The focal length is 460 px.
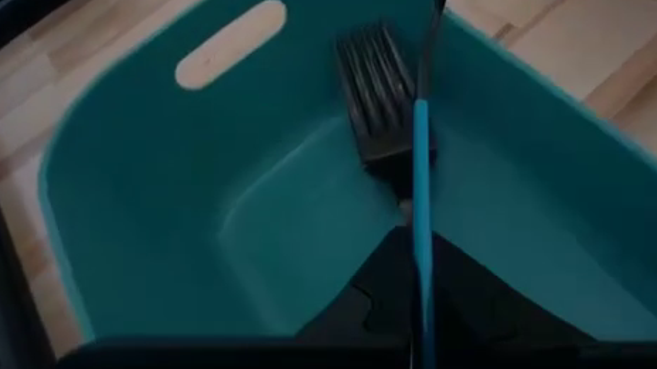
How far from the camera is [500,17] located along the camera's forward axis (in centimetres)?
21.1

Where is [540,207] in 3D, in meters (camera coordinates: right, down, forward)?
(0.080, 0.009, 0.166)

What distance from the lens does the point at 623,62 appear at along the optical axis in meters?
0.184

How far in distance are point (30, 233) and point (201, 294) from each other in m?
0.117

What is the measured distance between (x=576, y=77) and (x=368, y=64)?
9.2 cm

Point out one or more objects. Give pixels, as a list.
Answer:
- blue-handled fork (421, 156)

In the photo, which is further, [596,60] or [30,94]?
[30,94]

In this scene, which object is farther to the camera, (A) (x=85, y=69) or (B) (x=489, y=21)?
(A) (x=85, y=69)

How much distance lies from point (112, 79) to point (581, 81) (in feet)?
0.596

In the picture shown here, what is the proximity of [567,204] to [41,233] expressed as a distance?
0.779 ft

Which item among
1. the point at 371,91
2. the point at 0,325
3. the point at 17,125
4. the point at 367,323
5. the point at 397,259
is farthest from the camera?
the point at 17,125

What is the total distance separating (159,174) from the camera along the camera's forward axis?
179mm

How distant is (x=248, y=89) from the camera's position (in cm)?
18.5

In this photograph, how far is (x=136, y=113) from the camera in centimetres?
16.5

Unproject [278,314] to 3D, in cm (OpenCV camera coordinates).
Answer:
(-1.9, 4.9, 17.8)

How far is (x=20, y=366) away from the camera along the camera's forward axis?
0.200 meters

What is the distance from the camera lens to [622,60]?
185mm

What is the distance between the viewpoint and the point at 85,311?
11.8 cm
